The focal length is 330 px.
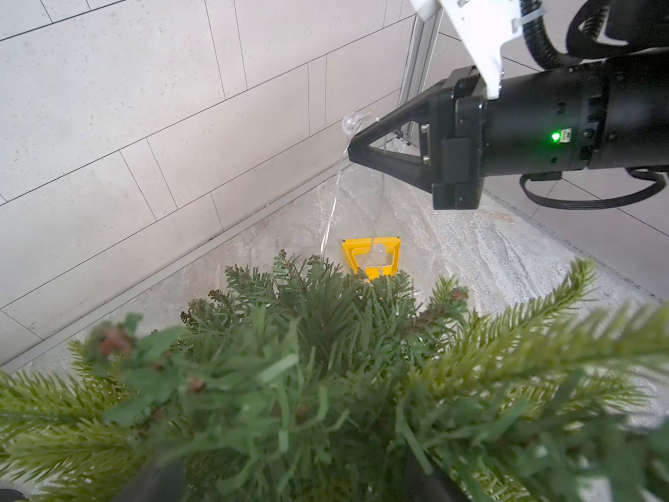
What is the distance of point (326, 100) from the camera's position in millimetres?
580

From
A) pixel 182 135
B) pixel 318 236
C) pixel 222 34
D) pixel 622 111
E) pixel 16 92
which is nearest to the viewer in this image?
pixel 622 111

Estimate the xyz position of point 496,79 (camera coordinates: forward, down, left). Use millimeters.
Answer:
(214, -94, -94)

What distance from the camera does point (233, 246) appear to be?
536 mm

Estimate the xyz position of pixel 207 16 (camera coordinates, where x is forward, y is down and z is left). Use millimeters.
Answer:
(380, -255, 150)

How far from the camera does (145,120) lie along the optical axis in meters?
0.40

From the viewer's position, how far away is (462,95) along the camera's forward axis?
226 mm

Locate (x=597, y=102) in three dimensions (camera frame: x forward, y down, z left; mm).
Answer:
(209, -77, -145)

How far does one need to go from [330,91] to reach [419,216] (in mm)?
251

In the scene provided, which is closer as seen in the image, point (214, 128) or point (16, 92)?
point (16, 92)

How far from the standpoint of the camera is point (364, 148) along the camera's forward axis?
0.883ft

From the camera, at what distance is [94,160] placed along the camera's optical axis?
389mm

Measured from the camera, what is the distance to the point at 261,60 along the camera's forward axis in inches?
17.95

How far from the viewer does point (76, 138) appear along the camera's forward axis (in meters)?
0.36

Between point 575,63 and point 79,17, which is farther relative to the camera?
point 79,17

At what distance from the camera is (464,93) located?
22.8cm

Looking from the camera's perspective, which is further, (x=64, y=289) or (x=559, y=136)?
(x=64, y=289)

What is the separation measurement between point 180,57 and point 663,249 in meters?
0.73

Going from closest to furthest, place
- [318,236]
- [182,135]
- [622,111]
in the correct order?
[622,111], [182,135], [318,236]

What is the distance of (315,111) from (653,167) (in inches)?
18.00

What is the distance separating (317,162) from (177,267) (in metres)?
0.33

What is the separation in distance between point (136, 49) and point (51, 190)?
195 millimetres

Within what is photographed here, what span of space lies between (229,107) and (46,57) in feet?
0.70
